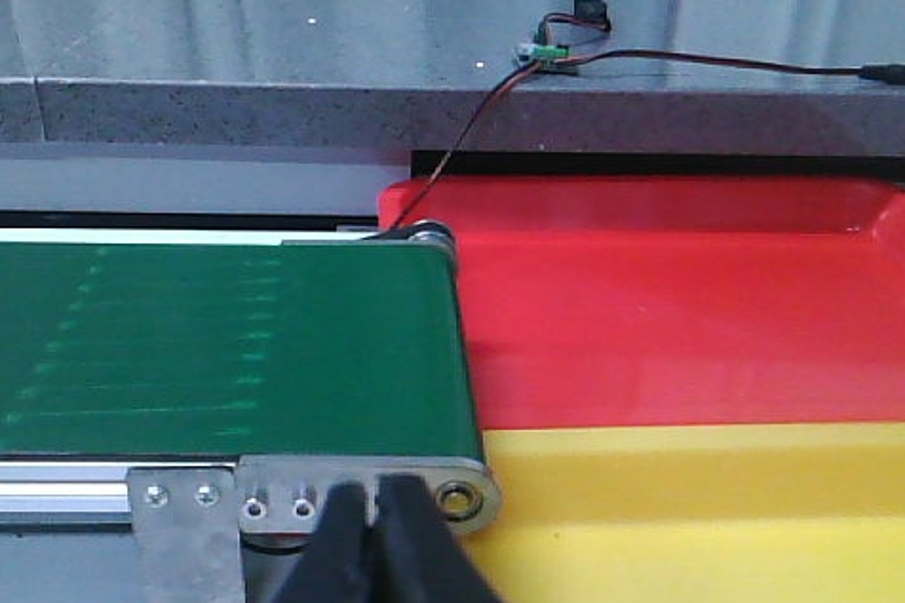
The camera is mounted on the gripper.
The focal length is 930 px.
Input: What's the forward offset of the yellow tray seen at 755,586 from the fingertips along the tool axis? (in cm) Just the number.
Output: 17.9
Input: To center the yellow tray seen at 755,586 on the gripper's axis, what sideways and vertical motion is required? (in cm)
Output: 13.2 to the right, 14.1 down
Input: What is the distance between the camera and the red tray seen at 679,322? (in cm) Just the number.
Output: 49.9
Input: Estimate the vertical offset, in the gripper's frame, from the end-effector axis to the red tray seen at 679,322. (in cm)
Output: 11.7 down
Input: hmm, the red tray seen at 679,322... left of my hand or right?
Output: right
